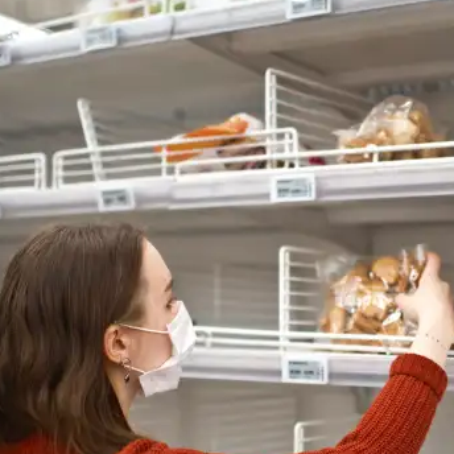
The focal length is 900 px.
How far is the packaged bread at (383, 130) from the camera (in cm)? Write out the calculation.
Edges: (337, 143), (442, 135)
Real size ~ 22.0 cm
Size in pixels = sqrt((442 - 337)**2 + (143 - 135)**2) = 105 px
Distance = focal length * real size / size in pixels = 900 * 22.0 / 105 = 188.6 cm
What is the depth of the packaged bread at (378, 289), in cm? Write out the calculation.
Edges: (319, 324), (415, 324)
Real size ~ 20.4 cm
Size in pixels = 415 - 319 = 96 px
Distance = focal length * real size / size in pixels = 900 * 20.4 / 96 = 191.2 cm
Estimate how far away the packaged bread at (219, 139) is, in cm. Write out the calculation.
Edges: (157, 149), (265, 136)
Real size ~ 24.0 cm
Size in pixels = sqrt((265 - 157)**2 + (149 - 136)**2) = 109 px
Distance = focal length * real size / size in pixels = 900 * 24.0 / 109 = 198.2 cm
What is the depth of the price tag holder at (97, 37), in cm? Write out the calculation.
Edges: (80, 41), (118, 35)
Real size ~ 8.5 cm
Size in pixels = sqrt((118 - 80)**2 + (41 - 35)**2) = 38 px
Distance = focal length * real size / size in pixels = 900 * 8.5 / 38 = 201.3 cm
